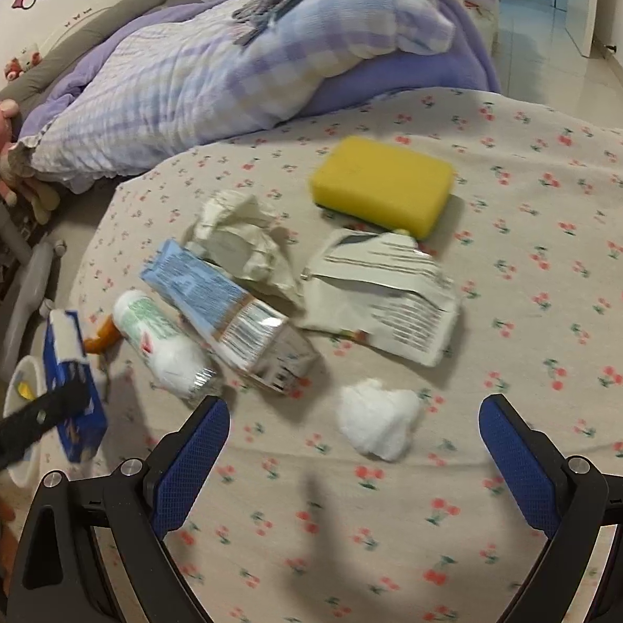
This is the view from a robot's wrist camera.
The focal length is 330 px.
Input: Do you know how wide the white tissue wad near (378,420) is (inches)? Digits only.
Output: 1.5
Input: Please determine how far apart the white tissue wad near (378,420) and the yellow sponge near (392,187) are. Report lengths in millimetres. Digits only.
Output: 138
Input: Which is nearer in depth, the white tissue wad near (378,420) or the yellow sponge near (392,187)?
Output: white tissue wad
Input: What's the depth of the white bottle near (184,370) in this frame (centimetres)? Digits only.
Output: 16.6
